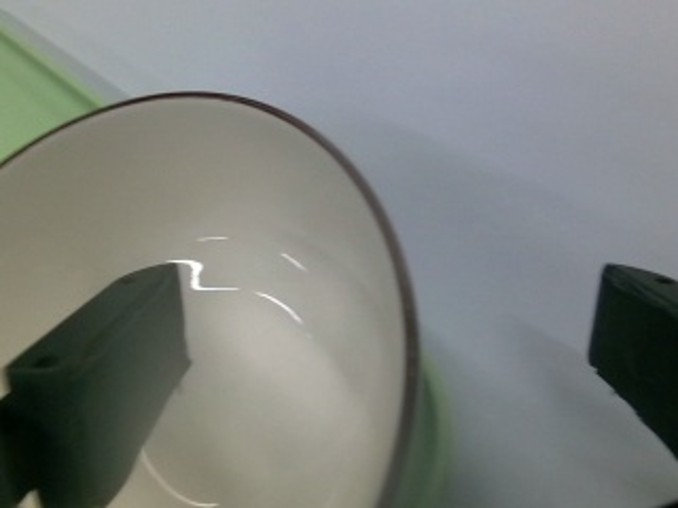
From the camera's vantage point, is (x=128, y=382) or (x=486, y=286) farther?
(x=486, y=286)

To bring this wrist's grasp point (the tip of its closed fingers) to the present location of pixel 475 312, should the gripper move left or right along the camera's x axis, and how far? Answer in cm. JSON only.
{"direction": "right", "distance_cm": 3.0}

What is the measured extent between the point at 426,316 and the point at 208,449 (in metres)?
0.07

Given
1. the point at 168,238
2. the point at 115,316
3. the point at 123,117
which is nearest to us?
the point at 115,316

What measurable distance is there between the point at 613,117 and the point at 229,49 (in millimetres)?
160

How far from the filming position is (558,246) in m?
0.14

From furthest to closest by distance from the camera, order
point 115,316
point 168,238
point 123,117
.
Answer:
point 168,238, point 123,117, point 115,316

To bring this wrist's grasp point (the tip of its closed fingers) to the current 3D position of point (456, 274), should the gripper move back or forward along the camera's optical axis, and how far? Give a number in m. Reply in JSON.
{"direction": "forward", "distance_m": 0.029}

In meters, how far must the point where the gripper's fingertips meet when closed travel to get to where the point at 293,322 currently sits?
0.04

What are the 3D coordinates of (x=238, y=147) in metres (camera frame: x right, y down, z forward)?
(-0.023, -0.025, 0.108)

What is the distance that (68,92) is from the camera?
0.21 metres

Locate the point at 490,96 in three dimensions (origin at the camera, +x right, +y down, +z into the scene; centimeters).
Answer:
(5.5, -5.7, 16.5)

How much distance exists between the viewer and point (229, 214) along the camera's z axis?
12.7cm

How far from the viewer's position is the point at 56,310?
122mm

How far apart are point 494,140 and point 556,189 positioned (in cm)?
2.7

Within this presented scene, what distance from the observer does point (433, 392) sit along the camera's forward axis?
0.388 ft

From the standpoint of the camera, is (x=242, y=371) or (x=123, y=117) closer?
(x=123, y=117)

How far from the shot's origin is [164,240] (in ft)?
0.43

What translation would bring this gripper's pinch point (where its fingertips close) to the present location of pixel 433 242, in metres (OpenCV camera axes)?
(0.019, -0.010, 0.035)

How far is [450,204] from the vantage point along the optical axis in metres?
0.15

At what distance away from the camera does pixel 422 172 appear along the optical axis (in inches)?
6.25

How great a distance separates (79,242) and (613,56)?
0.18 meters

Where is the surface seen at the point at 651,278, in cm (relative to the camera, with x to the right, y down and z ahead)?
(5.7, 0.4, 8.2)

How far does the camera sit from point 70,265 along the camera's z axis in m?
0.12

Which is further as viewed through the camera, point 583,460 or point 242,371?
point 242,371

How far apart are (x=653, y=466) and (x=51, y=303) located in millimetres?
156

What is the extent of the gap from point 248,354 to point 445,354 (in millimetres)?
59
